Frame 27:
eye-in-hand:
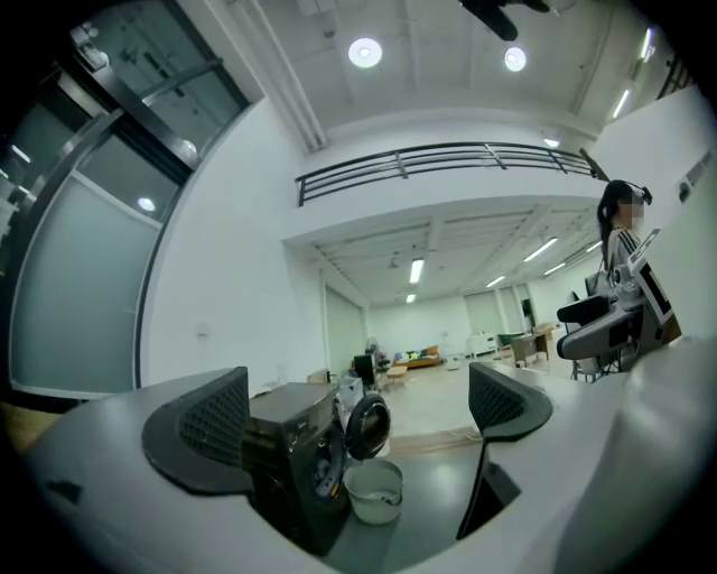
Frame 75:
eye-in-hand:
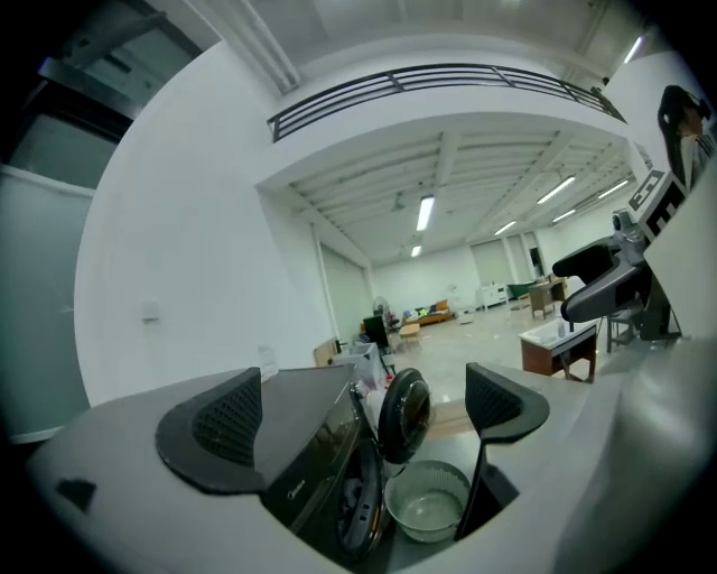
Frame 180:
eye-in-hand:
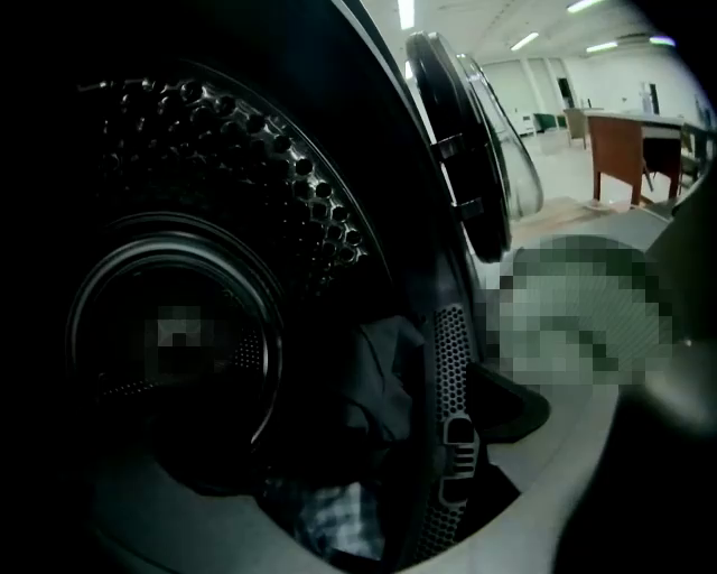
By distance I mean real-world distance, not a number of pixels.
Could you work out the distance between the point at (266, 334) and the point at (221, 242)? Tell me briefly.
The distance is about 0.8 feet.

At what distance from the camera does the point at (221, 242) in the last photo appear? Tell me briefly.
Close to 1.0 feet.

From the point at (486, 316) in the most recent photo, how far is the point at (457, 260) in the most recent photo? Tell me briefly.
0.3 feet or so.

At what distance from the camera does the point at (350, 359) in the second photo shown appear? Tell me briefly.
Around 6.0 feet.

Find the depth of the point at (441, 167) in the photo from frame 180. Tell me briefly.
0.4 feet from the camera.

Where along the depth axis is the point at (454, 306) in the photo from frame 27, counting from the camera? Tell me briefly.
The depth is 20.4 feet.

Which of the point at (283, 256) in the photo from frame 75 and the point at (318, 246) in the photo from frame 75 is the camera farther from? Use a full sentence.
The point at (318, 246) in the photo from frame 75 is farther.

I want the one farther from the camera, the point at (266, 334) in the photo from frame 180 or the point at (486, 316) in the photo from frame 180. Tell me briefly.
That's the point at (266, 334) in the photo from frame 180.

